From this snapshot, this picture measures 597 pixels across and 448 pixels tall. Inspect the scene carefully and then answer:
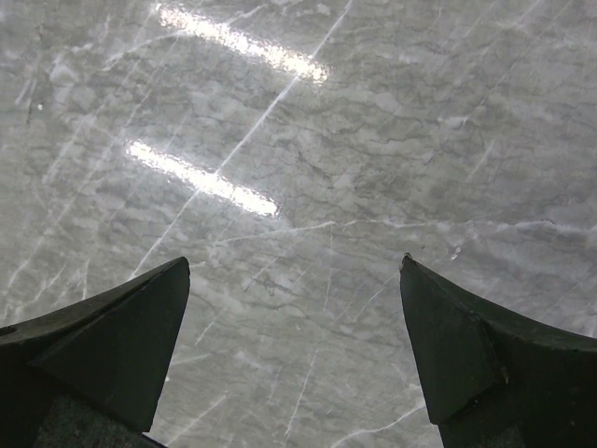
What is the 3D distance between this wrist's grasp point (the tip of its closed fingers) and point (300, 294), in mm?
128

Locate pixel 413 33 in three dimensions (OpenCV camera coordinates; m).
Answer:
(0.064, -0.112, 0.216)

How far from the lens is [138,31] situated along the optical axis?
25.3 cm

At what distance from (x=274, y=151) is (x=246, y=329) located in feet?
0.46

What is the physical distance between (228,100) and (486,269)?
206mm

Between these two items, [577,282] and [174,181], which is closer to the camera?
[577,282]

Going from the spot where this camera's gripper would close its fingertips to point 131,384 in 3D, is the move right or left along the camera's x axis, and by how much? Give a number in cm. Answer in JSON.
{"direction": "left", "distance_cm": 4.4}

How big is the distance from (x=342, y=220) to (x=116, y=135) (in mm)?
182

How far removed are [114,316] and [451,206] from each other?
0.20m

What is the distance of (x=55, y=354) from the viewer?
2.81 inches

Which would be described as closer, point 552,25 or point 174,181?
point 552,25

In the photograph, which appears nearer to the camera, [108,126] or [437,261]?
[437,261]

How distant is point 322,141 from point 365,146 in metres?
0.03

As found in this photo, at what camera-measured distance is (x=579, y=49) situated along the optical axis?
0.20 metres

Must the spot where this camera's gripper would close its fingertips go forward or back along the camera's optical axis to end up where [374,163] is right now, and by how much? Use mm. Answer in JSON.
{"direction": "forward", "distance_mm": 89}

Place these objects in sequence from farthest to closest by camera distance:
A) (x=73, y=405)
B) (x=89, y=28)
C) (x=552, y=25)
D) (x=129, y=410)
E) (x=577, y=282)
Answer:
(x=89, y=28) > (x=577, y=282) > (x=552, y=25) > (x=129, y=410) > (x=73, y=405)

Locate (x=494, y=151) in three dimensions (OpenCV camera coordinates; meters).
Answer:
(0.115, -0.043, 0.221)

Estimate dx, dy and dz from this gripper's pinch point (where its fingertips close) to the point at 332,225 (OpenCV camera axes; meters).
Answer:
(0.024, -0.016, 0.105)

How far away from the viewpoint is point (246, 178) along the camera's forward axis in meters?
0.26

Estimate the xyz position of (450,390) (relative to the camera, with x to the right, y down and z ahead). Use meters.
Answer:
(0.038, 0.045, 0.097)

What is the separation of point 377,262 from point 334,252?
1.20 inches

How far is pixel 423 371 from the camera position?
119mm

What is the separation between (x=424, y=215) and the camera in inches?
9.41

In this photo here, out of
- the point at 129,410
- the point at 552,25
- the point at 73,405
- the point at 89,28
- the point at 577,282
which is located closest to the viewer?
the point at 73,405

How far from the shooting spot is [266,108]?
0.25 metres

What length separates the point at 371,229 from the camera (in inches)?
9.80

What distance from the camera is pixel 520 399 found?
6.5 cm
